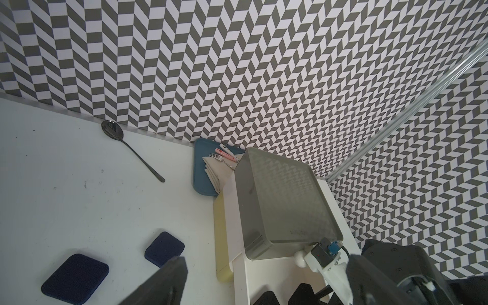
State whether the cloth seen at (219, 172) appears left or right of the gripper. It's left for the cloth seen at (219, 172).
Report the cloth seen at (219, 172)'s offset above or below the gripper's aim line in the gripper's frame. The gripper should go 17.3 centimetres down.
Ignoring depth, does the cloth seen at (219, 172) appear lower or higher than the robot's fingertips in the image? The cloth seen at (219, 172) is higher in the image.
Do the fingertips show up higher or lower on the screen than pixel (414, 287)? The fingertips are higher in the frame.
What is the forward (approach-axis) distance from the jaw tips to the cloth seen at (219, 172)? About 39.4 centimetres, forward only.
